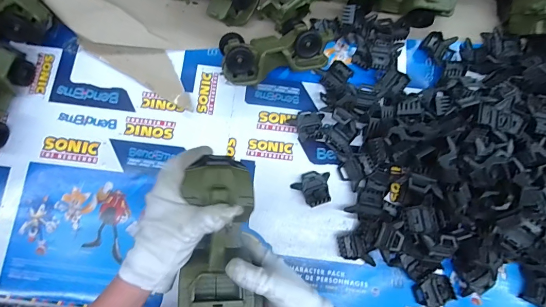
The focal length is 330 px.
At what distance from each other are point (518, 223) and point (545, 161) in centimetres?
11.4

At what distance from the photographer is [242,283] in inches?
12.93

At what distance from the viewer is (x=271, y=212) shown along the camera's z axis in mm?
551

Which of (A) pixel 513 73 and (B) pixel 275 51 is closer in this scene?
(B) pixel 275 51

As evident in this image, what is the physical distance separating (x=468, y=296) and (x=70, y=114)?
28.17 inches

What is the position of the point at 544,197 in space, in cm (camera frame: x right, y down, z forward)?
(38.2, 6.1, 50.4)

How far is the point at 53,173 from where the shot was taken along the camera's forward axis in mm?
526

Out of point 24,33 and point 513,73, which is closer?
point 24,33

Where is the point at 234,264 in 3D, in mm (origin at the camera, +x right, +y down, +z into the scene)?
(-39, 108, 327)

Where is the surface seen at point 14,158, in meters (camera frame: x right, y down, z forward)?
(-0.433, 0.009, 0.522)

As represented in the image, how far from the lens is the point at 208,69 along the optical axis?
0.59m

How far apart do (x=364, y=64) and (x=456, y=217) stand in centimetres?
28.8

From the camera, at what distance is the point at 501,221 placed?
494 millimetres

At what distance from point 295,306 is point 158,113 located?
1.261 ft

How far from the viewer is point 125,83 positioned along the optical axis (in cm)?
56.6

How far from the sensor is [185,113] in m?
0.57

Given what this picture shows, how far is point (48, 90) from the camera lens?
54.9 cm

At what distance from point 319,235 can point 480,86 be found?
1.240 ft

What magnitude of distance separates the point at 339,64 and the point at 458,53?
0.746 ft

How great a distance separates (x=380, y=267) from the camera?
552 mm
